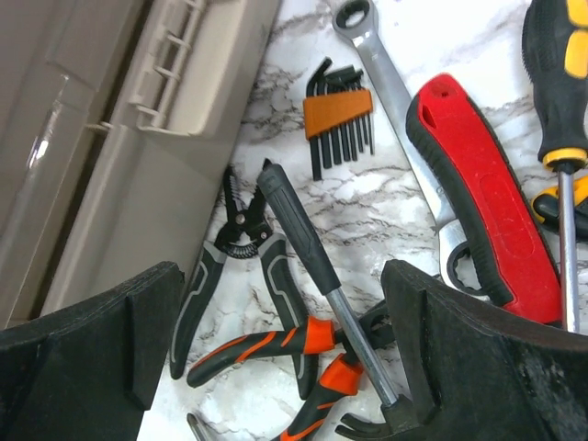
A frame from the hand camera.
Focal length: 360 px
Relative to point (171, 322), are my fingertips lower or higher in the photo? Higher
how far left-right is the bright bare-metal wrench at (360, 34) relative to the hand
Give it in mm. Right: 53 mm
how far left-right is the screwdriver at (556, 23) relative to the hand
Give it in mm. Right: 134 mm
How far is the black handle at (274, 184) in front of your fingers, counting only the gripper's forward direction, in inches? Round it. 3 in
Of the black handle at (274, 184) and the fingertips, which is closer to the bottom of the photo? The fingertips
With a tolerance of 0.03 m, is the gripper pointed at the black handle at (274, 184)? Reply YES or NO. YES
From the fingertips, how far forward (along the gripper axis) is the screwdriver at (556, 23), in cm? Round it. 11 cm
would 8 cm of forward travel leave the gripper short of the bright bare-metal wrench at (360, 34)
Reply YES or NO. YES
